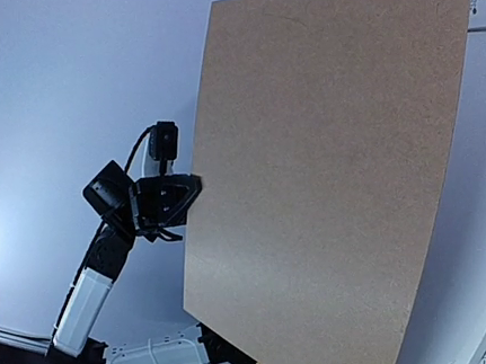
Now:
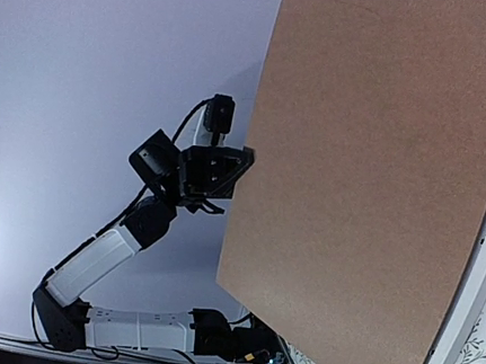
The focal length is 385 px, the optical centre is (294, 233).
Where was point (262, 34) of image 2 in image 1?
hidden
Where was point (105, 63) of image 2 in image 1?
[128, 65]
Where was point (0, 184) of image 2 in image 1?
[15, 179]
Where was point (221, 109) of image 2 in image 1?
moved
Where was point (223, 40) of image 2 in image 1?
hidden
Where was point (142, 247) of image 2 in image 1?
moved
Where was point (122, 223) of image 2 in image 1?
moved
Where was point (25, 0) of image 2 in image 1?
out of view
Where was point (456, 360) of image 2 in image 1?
out of view
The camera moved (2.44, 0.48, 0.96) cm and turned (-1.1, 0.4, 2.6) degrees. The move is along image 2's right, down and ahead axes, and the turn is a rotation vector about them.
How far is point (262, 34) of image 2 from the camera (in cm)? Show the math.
Same point in image 1: hidden, so can't triangulate
Depth ≈ 70.5 cm
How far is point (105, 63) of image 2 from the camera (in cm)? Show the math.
Same point in image 1: (128, 65)
Lens distortion: too large to triangulate
Depth ≈ 63.6 cm
